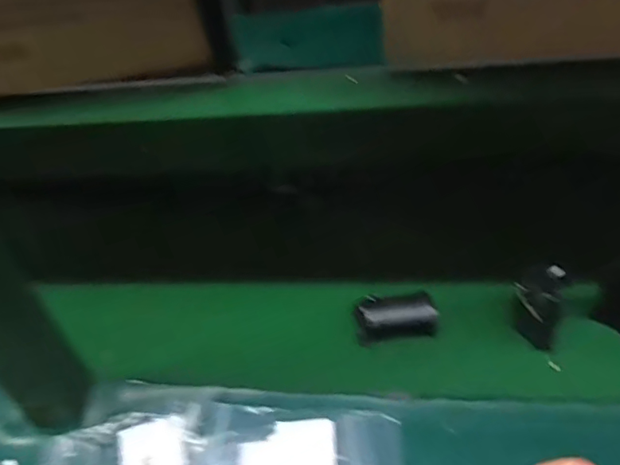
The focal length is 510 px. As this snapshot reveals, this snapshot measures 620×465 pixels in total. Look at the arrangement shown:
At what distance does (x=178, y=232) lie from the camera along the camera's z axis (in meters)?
0.762

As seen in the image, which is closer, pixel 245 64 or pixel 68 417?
pixel 68 417

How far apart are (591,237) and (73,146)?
697mm

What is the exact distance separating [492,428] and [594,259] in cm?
35.6

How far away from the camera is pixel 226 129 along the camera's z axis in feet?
2.647

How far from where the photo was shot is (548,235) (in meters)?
0.700

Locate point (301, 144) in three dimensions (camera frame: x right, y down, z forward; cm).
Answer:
(-1.4, -14.4, 84.4)

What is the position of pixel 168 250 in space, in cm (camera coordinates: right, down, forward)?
(-20.5, 2.6, 74.7)

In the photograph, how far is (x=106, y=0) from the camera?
0.801 m

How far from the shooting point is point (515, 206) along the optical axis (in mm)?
728

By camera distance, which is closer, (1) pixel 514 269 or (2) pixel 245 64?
(1) pixel 514 269

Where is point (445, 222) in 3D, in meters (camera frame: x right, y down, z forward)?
(0.206, -0.015, 0.783)

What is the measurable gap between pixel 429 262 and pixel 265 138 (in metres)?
0.326

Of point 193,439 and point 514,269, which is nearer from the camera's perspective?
point 193,439

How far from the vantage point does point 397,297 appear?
0.477 m

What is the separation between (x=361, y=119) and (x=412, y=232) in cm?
20.5

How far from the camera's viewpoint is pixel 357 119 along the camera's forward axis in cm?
84.1

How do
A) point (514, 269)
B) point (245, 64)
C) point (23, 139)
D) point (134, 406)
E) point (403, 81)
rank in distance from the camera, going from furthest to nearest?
point (245, 64) > point (403, 81) > point (514, 269) > point (23, 139) > point (134, 406)

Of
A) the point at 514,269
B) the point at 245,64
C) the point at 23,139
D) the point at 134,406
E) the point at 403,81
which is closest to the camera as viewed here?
the point at 134,406

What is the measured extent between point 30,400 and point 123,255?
33.7cm

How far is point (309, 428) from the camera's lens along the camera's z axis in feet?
1.344

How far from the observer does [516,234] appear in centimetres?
72.7

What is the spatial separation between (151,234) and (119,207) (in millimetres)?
57
